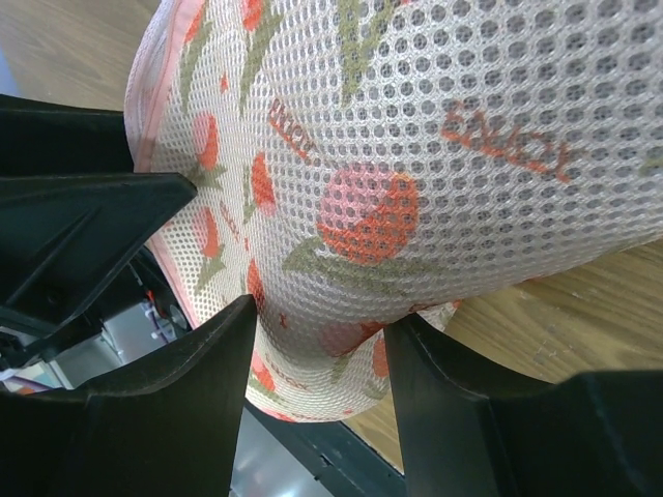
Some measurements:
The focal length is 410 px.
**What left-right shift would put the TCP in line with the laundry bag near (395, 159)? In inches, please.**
0.7 to the right

